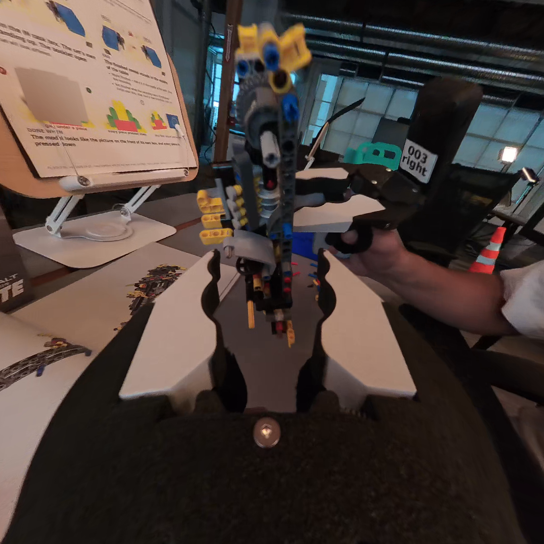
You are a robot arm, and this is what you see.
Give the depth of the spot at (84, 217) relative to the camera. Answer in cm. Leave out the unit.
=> 48.0
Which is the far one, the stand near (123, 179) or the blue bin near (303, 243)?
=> blue bin
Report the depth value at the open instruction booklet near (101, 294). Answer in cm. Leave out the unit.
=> 31.1
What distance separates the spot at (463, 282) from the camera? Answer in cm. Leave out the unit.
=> 33.2
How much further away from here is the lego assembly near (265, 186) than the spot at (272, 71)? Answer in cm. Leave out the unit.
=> 5.1
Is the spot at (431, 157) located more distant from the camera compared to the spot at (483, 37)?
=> No
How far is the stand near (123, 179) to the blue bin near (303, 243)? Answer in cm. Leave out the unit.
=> 36.2
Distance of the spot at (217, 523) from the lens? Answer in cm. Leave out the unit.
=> 3.9
